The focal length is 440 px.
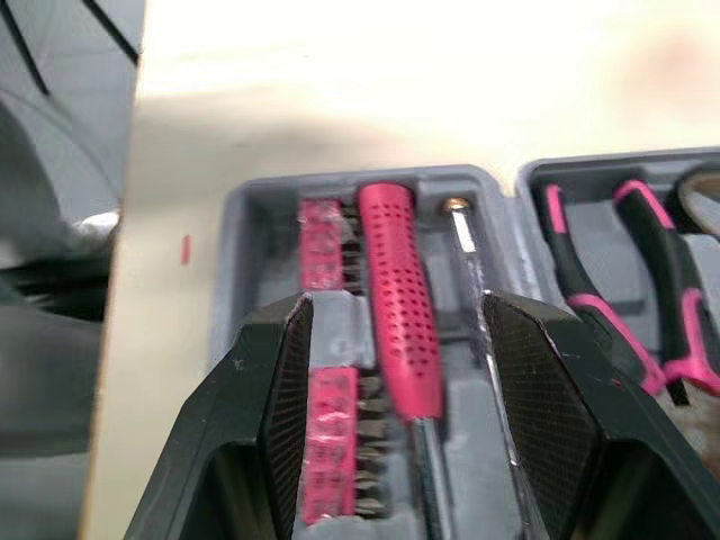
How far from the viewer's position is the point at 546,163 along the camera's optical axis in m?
0.19

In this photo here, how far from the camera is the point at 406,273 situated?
0.559ft

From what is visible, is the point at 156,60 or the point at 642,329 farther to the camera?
the point at 156,60

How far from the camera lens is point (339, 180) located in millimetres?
191

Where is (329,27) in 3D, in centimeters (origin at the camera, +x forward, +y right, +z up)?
(28.5, -2.0, 16.0)

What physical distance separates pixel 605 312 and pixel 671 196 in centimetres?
7.9

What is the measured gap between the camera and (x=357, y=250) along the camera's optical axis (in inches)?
7.31

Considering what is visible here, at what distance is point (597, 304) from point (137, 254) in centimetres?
19.3

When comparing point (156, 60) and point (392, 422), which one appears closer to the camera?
point (392, 422)

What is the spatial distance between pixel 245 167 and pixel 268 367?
17.6 cm

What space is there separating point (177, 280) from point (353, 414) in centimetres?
9.9

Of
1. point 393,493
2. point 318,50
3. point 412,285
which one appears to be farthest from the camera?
point 318,50

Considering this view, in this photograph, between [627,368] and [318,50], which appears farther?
[318,50]

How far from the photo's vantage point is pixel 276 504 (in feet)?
0.21

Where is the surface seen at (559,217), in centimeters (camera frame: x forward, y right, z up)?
(18.3, 8.3, 2.3)

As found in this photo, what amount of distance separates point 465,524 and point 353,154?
0.17m

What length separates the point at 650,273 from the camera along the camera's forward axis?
0.17 m

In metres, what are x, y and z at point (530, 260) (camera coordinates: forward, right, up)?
(0.171, 0.066, 0.005)

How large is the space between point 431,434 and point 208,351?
0.297ft

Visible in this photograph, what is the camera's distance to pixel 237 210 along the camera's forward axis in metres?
0.19

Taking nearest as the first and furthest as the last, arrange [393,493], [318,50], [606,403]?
1. [606,403]
2. [393,493]
3. [318,50]

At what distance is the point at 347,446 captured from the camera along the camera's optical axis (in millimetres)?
140

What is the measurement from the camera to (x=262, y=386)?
0.07 m
